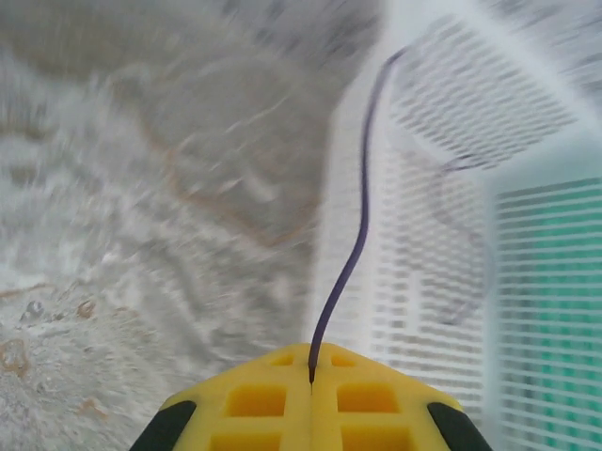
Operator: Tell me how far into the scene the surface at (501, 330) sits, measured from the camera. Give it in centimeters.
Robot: 32.3 cm.
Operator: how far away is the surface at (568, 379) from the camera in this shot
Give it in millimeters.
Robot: 281 mm from the camera.
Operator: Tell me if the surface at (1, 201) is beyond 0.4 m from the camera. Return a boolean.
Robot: False
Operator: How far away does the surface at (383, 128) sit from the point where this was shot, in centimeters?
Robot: Roughly 30.1 cm.
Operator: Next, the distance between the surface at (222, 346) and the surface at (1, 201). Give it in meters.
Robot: Around 0.131 m, point to point.
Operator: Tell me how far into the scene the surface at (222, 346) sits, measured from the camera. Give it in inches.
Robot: I'd estimate 8.3 in.
